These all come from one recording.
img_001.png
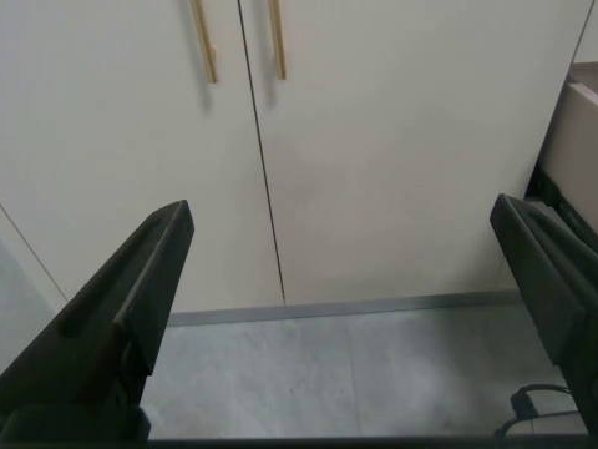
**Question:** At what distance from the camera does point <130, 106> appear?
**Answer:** 50.2 cm.

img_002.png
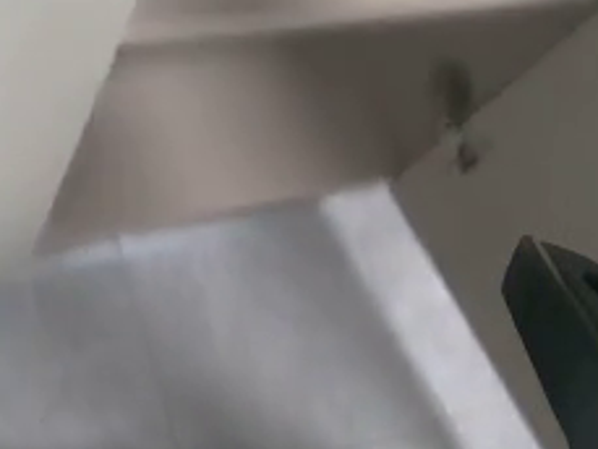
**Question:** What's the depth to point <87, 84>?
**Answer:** 42.8 cm.

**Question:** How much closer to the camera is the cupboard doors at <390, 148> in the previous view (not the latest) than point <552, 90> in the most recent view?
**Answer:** 15.8 cm.

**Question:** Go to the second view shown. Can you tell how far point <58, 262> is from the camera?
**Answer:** 80.5 cm.

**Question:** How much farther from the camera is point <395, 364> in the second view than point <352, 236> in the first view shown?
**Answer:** 28.9 cm.

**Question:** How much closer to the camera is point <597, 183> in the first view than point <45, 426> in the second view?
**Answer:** 25.9 cm.

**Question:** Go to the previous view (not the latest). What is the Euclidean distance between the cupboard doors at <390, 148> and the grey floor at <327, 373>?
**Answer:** 44.7 cm.

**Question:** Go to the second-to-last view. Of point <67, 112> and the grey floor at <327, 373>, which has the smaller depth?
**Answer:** Point <67, 112>.

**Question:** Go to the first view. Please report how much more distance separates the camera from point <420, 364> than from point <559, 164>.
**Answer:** 22.0 cm.

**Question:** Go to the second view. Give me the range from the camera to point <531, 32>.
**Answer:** 71.9 cm.

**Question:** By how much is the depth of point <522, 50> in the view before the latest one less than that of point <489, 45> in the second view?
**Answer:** 28.1 cm.

